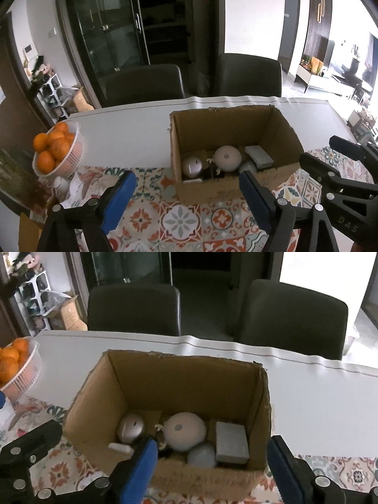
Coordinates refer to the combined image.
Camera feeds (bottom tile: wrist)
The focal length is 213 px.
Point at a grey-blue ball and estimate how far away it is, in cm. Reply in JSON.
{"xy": [202, 455], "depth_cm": 30.5}
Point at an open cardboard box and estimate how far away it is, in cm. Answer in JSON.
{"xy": [173, 376], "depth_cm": 31.0}
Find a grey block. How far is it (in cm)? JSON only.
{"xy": [231, 441], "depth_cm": 31.9}
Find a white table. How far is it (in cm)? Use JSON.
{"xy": [345, 403], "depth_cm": 42.3}
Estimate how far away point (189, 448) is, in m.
0.326
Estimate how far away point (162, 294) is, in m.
0.571
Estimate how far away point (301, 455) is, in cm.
34.4
